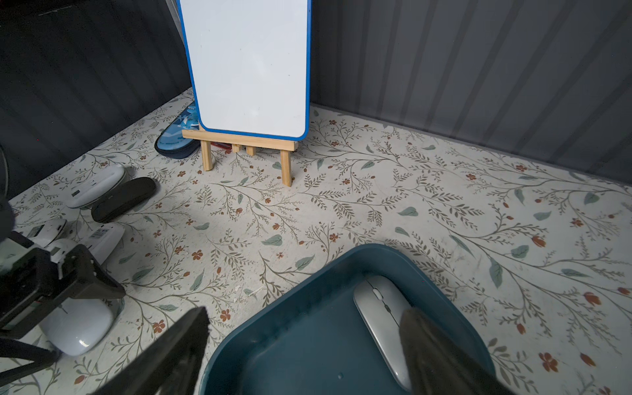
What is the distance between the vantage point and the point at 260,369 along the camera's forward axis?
0.833 feet

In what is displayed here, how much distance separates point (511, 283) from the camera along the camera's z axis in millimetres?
286

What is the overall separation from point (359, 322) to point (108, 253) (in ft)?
1.292

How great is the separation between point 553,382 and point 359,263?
8.52 inches

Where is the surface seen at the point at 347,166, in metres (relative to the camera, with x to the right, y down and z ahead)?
(0.081, -0.051, 0.442)

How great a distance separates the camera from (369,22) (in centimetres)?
43.7

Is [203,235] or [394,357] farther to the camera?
[203,235]

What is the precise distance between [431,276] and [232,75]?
0.405 meters

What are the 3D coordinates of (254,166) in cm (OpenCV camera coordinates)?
(-11.0, -5.4, 46.6)

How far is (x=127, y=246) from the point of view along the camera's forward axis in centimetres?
37.4

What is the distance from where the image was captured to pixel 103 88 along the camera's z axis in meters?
0.557

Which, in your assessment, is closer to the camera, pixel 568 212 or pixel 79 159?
pixel 568 212

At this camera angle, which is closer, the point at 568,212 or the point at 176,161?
the point at 568,212

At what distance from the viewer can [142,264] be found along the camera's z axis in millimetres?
349

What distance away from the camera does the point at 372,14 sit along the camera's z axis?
0.426 metres

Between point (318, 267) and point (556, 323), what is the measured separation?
0.283 m

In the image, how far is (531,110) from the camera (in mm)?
391

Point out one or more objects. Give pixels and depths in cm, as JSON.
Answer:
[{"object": "silver mouse", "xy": [381, 308], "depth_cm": 25.8}]
